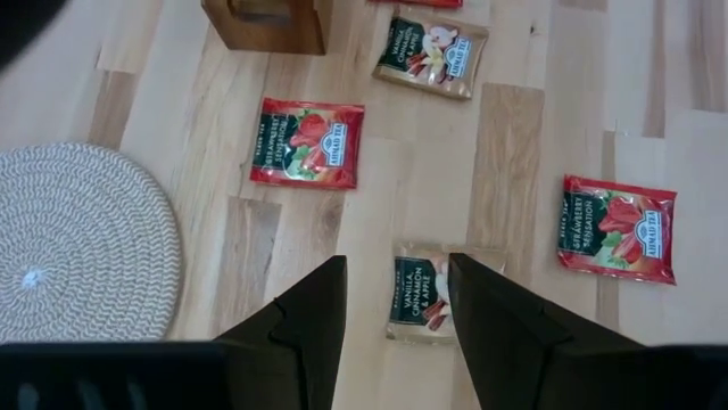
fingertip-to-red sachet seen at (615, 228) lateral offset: right: 0.159 m
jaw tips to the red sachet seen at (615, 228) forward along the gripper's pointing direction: 0.133 m
